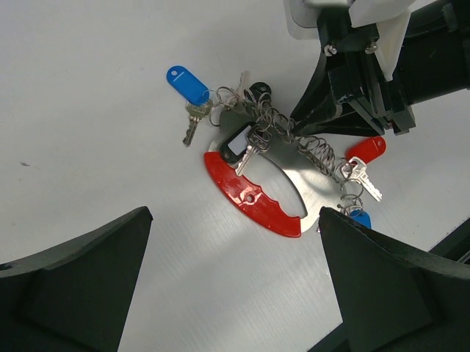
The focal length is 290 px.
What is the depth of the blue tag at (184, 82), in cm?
28.4
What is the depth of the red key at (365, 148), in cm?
30.4
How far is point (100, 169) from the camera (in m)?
0.260
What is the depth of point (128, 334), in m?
0.242
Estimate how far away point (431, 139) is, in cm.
31.2
